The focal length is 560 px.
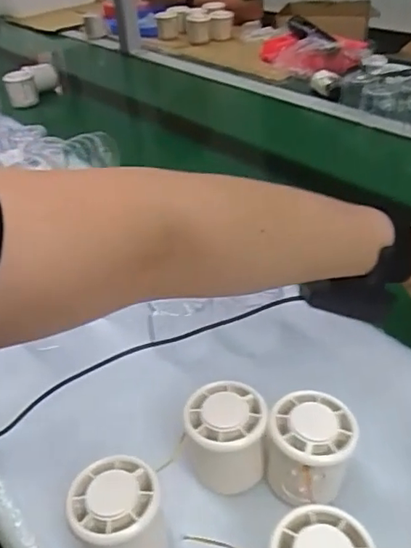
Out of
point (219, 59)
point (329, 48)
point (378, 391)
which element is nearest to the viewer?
point (378, 391)

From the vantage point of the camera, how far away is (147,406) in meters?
0.448

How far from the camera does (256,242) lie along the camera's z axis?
336 mm

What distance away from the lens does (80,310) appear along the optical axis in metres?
0.291

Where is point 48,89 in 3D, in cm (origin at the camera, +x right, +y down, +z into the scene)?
(-32.3, -37.9, 112.4)

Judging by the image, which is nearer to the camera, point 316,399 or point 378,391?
point 316,399

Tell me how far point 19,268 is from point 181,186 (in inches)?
4.05

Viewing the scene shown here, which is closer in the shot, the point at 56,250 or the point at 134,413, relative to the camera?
the point at 56,250

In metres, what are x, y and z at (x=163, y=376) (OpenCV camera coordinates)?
(-0.036, 0.086, 0.470)

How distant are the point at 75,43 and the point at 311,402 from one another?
154.7cm

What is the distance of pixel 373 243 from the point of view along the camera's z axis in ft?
1.230

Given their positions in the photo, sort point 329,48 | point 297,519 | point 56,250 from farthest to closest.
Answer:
1. point 329,48
2. point 297,519
3. point 56,250

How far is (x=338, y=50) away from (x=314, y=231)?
847 millimetres

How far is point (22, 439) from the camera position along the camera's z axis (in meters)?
0.428

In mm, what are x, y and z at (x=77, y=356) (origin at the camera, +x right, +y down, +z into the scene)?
(-117, 74, 505)

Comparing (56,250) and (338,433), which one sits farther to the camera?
(338,433)

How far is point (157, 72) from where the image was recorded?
1348 mm

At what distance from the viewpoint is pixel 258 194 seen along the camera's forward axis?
1.085ft

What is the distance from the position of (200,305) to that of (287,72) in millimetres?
847

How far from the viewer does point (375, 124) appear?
92.7cm

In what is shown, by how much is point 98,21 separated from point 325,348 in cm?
135.9

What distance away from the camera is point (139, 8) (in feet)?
5.548

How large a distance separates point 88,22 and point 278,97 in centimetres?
75.2
